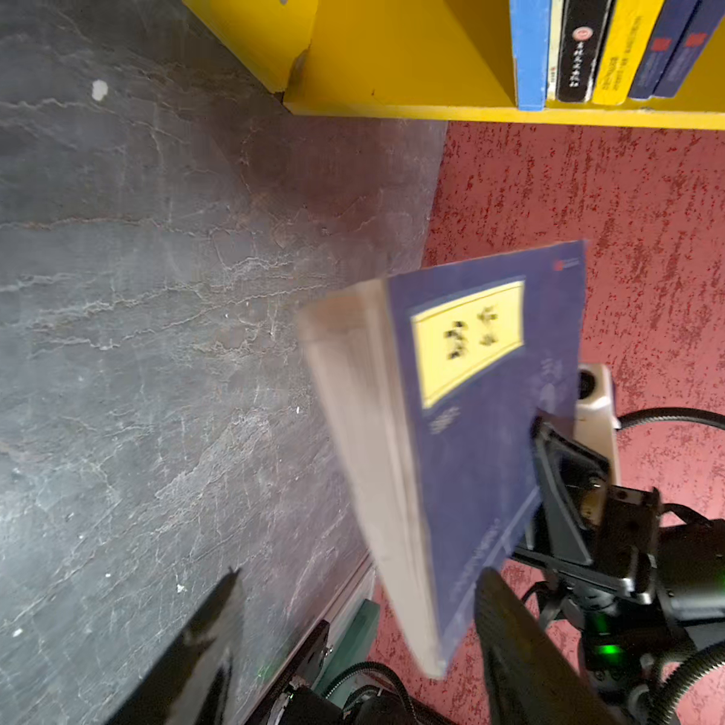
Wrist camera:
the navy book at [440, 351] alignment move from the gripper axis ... Right 1.2 in, then up 1.0 in.
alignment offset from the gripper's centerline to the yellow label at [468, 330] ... Right 1.7 in, then up 1.0 in.
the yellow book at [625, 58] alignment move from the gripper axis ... Right 3.9 in, then up 4.4 in.
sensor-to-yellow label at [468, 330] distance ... 6.3 in.
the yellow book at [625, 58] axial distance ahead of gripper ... 4.5 in.
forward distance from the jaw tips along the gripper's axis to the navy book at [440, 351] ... 2.7 in.
